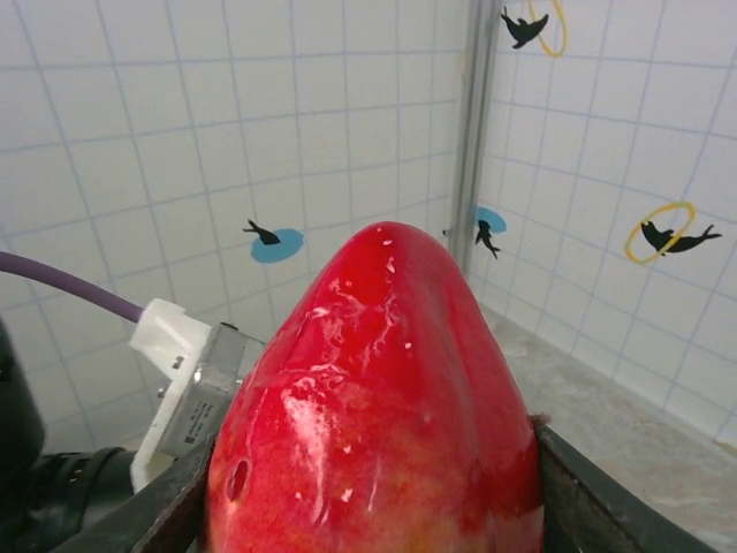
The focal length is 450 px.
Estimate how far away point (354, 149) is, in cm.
67.8
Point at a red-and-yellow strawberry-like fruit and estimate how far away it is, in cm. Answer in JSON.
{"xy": [377, 434], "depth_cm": 6.4}
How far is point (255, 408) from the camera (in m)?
0.070
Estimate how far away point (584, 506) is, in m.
0.063
